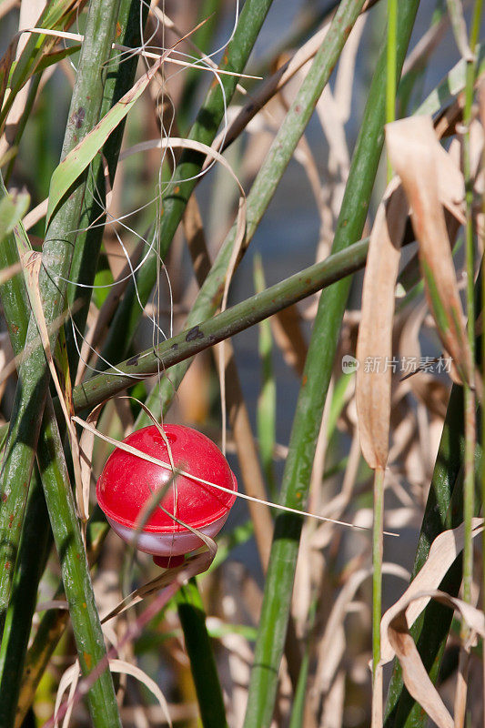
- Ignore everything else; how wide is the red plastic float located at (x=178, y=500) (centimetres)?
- 3.7 centimetres.
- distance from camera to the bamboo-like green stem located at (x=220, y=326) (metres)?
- 0.274 metres.
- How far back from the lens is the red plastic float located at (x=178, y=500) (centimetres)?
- 29.6 centimetres.
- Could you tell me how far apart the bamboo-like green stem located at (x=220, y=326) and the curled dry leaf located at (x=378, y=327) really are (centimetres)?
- 4.0 centimetres.
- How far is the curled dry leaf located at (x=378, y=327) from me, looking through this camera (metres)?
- 0.266 metres.
